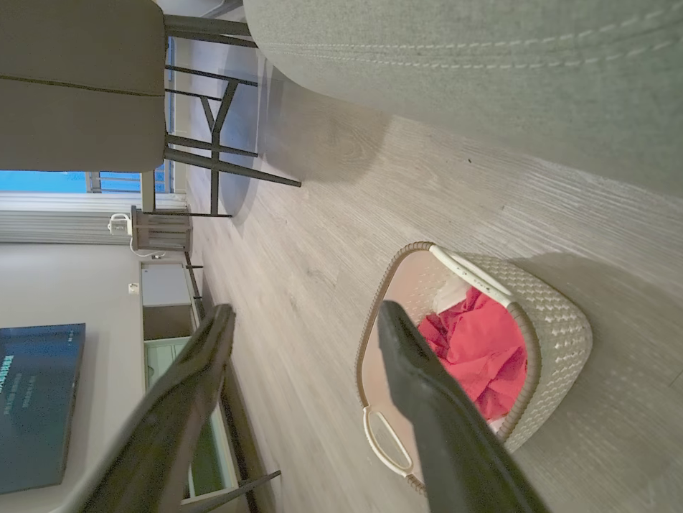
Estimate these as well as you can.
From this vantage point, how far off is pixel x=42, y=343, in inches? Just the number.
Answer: 82.6
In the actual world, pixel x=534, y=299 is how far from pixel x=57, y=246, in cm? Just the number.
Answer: 409.7
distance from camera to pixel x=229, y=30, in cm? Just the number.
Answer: 85.7
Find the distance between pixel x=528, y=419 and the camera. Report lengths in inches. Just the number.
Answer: 13.7
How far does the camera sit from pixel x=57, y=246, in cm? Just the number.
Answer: 316.6
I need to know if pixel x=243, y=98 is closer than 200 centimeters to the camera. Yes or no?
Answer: Yes.
